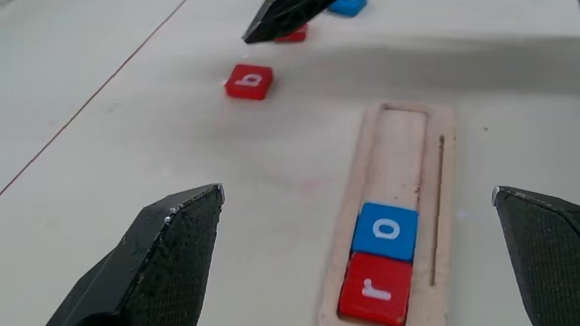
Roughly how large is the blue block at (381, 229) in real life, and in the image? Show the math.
True span: about 3.1 cm
Opposite edges: (356, 225), (416, 236)
Apparent span = sqrt((416 - 356)^2 + (236 - 225)^2) = 61 px
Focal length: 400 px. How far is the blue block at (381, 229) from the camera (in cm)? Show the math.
Depth = focal length * true span / apparent span = 400 * 3.1 / 61 = 20.3 cm
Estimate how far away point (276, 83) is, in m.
0.30
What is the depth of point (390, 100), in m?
0.28
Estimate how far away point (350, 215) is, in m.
0.22
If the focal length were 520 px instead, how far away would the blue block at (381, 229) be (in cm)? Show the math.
Depth = focal length * true span / apparent span = 520 * 3.1 / 61 = 26.4 cm
